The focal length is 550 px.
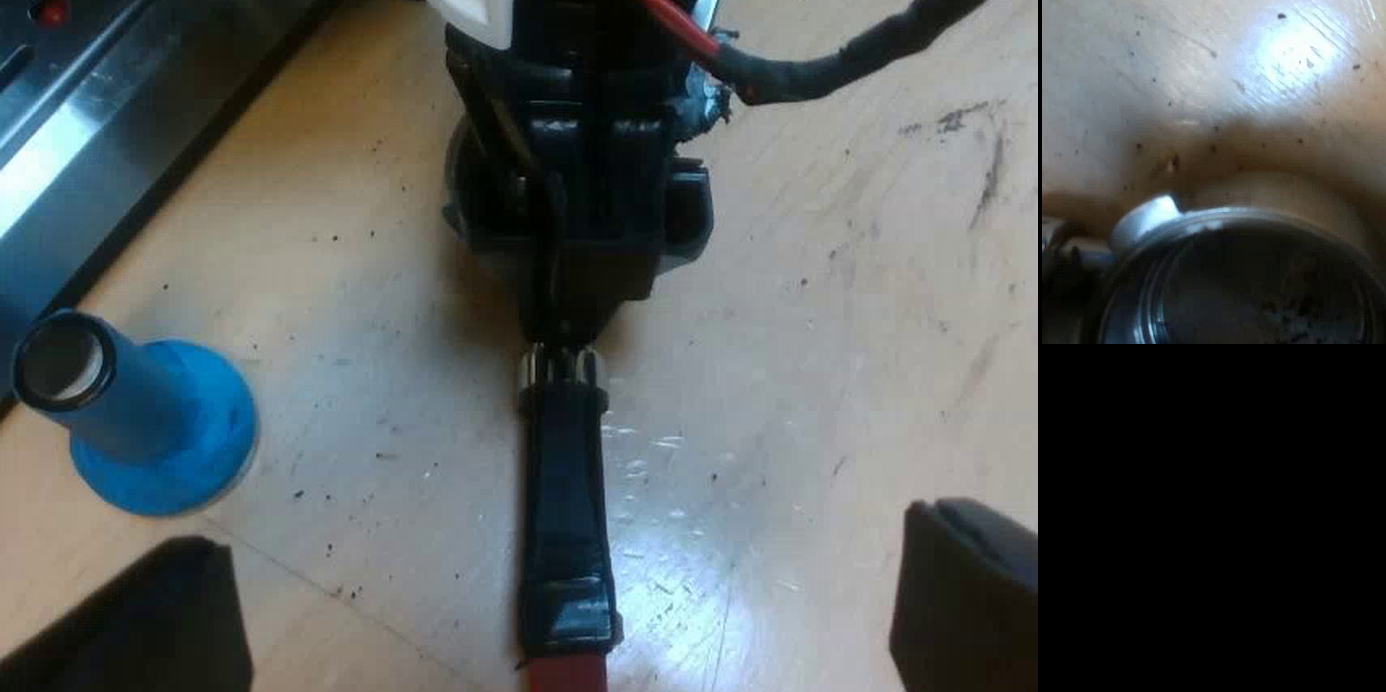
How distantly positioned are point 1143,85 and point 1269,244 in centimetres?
4.4

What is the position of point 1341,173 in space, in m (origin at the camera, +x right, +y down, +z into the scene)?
(0.027, 0.000, 0.116)

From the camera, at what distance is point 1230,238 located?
119mm

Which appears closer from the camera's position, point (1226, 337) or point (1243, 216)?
point (1243, 216)

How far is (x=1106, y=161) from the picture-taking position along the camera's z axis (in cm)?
13.0

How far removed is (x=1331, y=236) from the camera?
3.78 inches

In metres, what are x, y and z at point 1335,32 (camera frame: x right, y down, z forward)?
(0.024, -0.027, 0.107)

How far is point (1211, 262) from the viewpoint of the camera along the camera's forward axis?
121 mm

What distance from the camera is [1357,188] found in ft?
0.38

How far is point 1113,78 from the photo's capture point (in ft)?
0.40

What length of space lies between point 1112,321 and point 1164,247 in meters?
0.02

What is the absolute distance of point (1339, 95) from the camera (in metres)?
0.11

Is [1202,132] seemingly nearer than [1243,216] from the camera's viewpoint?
No

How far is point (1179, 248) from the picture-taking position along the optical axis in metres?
0.12

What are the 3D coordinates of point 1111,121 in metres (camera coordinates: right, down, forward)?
(-0.023, -0.012, 0.126)

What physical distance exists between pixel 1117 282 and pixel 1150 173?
32 millimetres

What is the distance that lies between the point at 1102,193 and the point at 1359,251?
6.4cm

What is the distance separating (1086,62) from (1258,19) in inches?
1.55

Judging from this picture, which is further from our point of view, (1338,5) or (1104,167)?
(1104,167)

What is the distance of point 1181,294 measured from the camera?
0.12m

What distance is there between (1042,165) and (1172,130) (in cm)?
3.4
